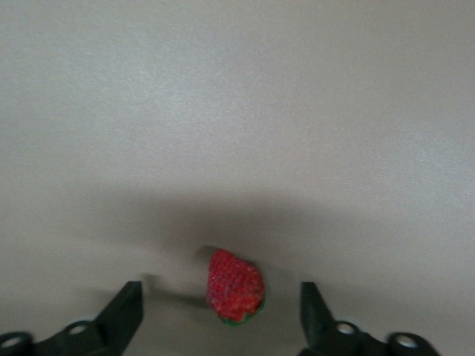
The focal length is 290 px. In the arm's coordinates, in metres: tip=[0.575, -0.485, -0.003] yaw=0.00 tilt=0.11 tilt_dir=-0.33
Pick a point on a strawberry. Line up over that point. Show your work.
Strawberry: pixel (236, 289)
Spot straight below the gripper: (221, 289)
Offset right in the picture ~ 0.006 m
Offset up in the picture ~ 0.013 m
Picture right, in the arm's axes = (cos(yaw), sin(yaw)) = (cos(0.00), sin(0.00)) = (1.000, 0.000)
Picture up, in the arm's axes = (-sin(yaw), cos(yaw)) = (0.000, 1.000)
Move = offset right * picture right + offset up * picture up = 0.006 * (1.000, 0.000) + 0.013 * (0.000, 1.000) = (0.006, 0.013) m
Target = tip + move = (0.575, -0.485) + (0.006, 0.013) = (0.581, -0.472) m
Distance to move = sqrt(0.006**2 + 0.013**2) = 0.014 m
Lined up before the move (within 0.02 m)? 0.014 < 0.02, so yes
